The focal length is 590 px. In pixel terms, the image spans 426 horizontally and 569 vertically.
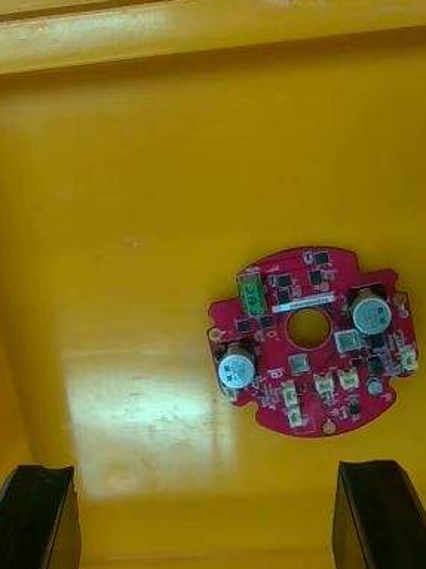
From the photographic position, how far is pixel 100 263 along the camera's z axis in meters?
0.27

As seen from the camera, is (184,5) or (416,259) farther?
(416,259)

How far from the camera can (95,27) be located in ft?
0.54

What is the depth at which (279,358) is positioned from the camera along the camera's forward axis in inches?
10.78

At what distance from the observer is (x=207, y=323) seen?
278 mm

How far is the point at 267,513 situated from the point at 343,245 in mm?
156

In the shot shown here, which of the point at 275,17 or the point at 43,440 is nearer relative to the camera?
the point at 275,17

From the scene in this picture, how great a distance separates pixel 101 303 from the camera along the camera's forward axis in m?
0.28

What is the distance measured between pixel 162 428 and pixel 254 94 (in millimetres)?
172

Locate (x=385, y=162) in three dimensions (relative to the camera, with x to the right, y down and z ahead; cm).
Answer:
(7.2, -5.1, 24.1)

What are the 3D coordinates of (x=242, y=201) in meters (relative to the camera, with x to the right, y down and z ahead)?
(0.013, -0.036, 0.251)

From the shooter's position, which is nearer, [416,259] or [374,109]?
[374,109]

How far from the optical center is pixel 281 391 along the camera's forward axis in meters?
0.28

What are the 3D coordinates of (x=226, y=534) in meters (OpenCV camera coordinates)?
(0.007, 0.134, 0.334)

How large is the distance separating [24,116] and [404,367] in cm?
20.0

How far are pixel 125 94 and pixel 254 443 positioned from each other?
0.18 meters

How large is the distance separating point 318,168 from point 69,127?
107 mm

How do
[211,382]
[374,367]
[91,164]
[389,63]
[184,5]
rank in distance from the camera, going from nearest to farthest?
[184,5], [389,63], [91,164], [374,367], [211,382]

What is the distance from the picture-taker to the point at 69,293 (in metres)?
0.28

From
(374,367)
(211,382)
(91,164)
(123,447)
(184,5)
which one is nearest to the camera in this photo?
(184,5)

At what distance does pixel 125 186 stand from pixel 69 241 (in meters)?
0.04

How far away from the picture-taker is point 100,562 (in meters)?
0.35

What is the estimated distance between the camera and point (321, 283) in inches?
10.30
